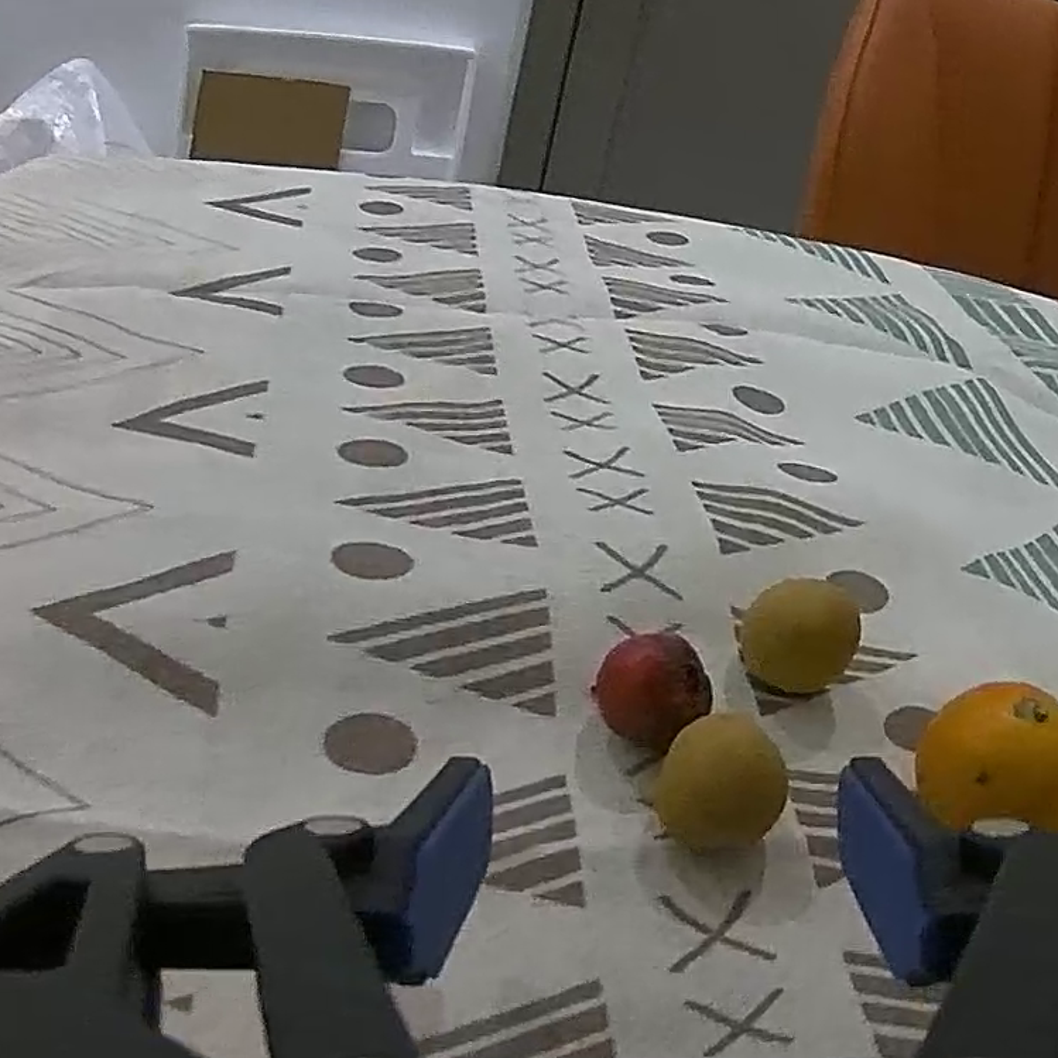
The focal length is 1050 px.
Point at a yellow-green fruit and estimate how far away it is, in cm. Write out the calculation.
Position in the image: (723, 783)
Opposite edges: (720, 712), (720, 848)
Size in the image = 848 - 712 = 136 px
Physical size ≈ 2.6 cm
Distance = focal length * physical size / size in the image = 1050 * 2.6 / 136 = 20.1 cm
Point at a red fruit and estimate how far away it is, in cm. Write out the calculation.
Position in the image: (653, 687)
Opposite edges: (607, 725), (694, 650)
Size in the image = sqrt((694 - 607)^2 + (725 - 650)^2) = 115 px
Physical size ≈ 2.3 cm
Distance = focal length * physical size / size in the image = 1050 * 2.3 / 115 = 21.0 cm
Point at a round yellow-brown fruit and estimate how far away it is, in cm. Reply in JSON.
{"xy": [1006, 750], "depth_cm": 20.4}
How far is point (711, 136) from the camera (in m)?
1.633
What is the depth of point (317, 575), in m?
0.226
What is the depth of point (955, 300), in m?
0.487
